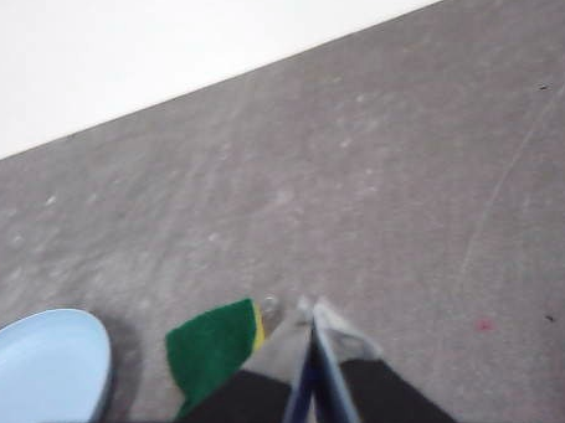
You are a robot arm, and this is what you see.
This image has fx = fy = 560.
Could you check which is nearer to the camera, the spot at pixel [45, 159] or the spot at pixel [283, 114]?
The spot at pixel [283, 114].
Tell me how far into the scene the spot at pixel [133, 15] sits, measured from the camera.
79.2 cm.
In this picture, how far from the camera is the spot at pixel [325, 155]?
55.2 cm.
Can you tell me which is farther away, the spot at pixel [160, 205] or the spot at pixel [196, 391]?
The spot at pixel [160, 205].
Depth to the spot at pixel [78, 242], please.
63.1 cm.
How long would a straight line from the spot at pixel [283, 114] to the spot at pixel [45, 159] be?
42.8 cm.
